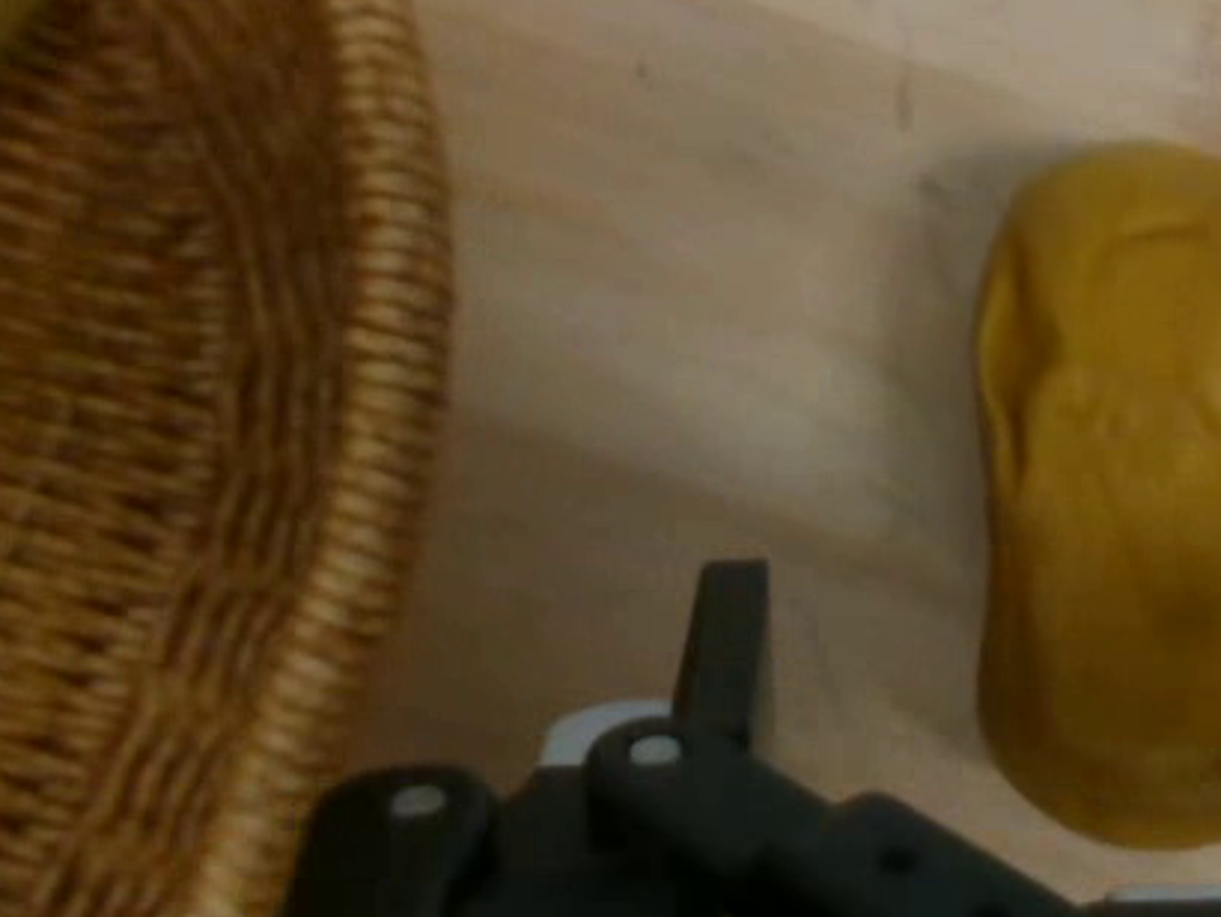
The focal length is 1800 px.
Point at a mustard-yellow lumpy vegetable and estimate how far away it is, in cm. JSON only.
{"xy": [1189, 486], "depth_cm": 23.6}
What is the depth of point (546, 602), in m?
0.268
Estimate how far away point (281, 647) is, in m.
0.190
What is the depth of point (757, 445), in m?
0.272
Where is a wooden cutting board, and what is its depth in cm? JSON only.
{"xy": [805, 132], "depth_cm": 27.9}
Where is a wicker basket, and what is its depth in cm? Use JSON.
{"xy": [186, 522], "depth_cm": 26.1}
